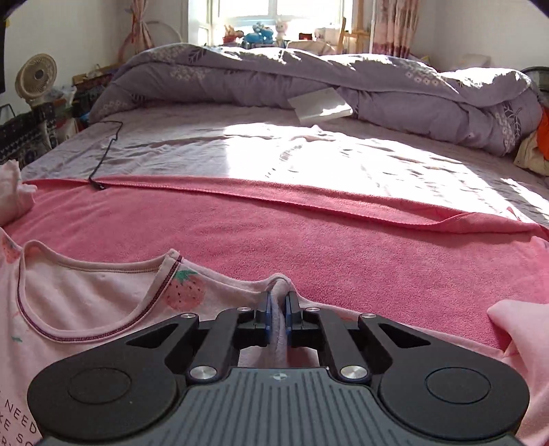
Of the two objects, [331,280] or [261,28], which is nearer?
[331,280]

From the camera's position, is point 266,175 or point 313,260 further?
point 266,175

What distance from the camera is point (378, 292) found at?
18.3cm

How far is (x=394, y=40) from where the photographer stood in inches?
53.55

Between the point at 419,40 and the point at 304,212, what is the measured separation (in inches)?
89.22

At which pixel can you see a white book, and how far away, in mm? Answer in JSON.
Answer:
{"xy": [320, 106], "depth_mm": 577}

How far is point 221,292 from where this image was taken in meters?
0.161

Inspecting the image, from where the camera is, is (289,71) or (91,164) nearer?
(91,164)

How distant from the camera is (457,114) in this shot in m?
0.565

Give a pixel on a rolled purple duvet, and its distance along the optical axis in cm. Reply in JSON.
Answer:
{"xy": [343, 79], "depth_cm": 63.3}

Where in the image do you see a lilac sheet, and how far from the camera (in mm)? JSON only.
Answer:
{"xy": [275, 151], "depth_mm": 408}

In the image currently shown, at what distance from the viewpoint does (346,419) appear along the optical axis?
0.040 metres

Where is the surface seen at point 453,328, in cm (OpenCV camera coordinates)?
(13.1, 6.9, 15.3)

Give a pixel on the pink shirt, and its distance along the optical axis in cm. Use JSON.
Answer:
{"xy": [102, 302], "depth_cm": 14.7}

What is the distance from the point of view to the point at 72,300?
143 mm

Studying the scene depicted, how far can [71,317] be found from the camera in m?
0.130

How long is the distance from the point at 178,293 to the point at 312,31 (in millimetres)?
2469

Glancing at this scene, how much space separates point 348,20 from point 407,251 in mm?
2261

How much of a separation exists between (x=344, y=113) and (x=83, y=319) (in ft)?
2.036

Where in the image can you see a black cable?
(106,154)

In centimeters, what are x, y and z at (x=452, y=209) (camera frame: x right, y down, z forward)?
(22.3, -3.6, 27.9)

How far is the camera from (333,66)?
635 mm
